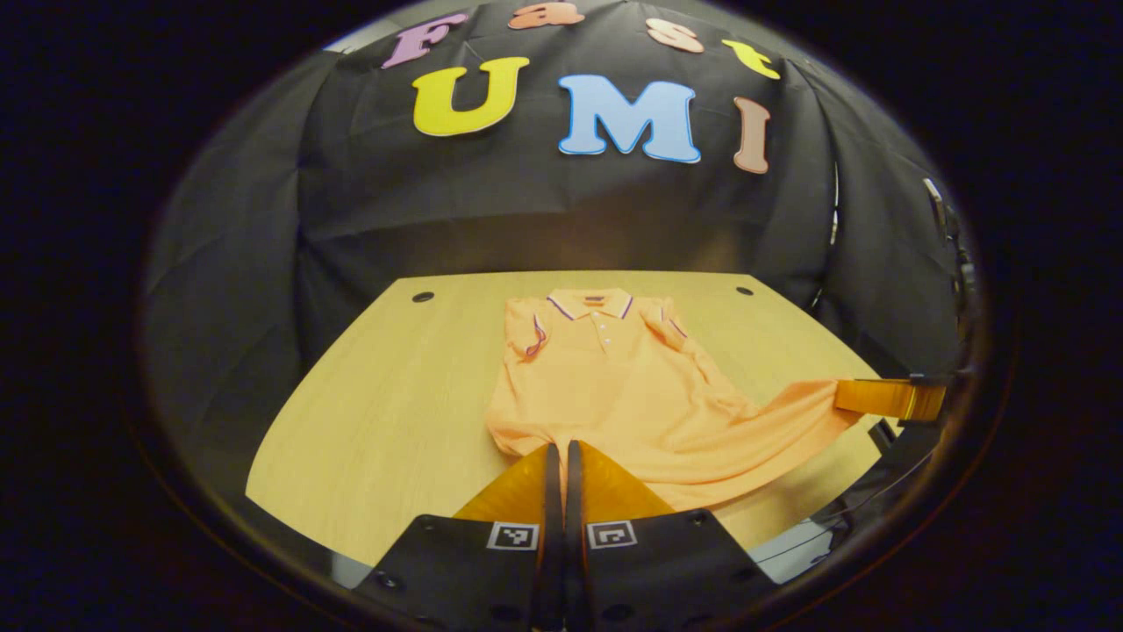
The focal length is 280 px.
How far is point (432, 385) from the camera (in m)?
0.396
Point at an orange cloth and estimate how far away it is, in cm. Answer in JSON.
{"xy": [610, 383], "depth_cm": 39.7}
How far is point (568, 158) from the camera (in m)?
0.649
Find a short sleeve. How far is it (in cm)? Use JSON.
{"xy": [524, 323], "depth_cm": 53.2}
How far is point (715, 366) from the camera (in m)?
0.414
